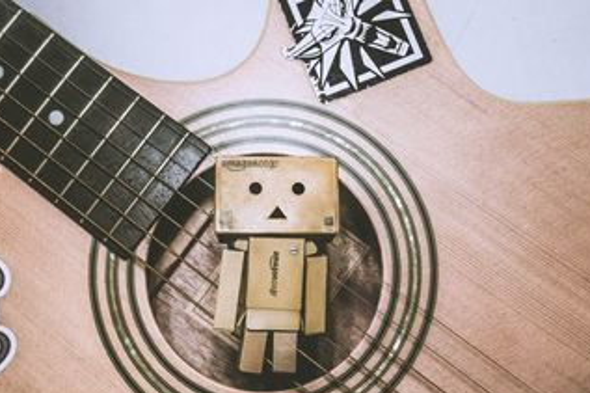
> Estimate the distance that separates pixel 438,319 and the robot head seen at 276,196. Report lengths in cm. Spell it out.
eight centimetres
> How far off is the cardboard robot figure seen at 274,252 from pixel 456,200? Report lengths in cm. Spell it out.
eight centimetres
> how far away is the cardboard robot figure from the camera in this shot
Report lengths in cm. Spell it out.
thirty-two centimetres
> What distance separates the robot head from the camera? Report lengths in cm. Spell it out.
thirty-two centimetres
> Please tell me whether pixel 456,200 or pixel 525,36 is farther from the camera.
pixel 525,36
